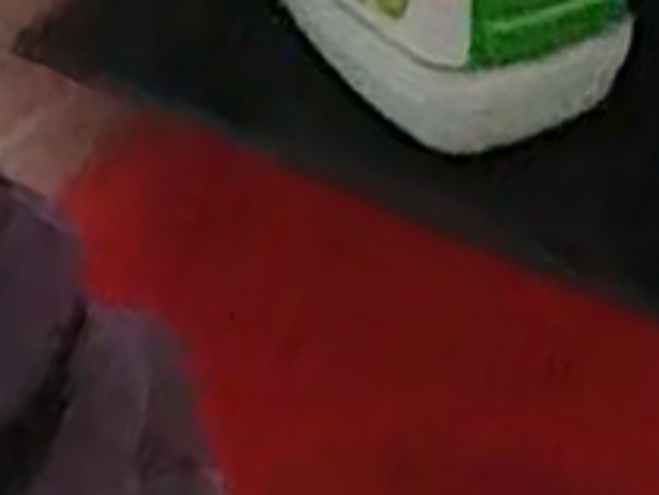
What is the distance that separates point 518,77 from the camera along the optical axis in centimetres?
62.8

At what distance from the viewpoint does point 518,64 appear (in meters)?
0.625

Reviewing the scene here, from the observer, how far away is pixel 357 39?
0.659m

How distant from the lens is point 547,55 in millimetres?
622

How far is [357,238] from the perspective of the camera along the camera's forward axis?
2.461 ft

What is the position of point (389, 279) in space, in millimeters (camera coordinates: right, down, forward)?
(22, 11, 760)

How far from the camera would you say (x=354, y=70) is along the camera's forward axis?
67.3cm

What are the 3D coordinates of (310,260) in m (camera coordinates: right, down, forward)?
(-0.007, 0.005, 0.765)

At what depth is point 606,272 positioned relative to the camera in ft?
2.105

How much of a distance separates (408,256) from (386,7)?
0.449 ft

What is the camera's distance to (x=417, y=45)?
63.7 centimetres

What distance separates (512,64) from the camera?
2.050 ft

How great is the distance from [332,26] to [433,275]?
119mm

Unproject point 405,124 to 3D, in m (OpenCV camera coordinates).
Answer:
(0.024, -0.039, 0.662)
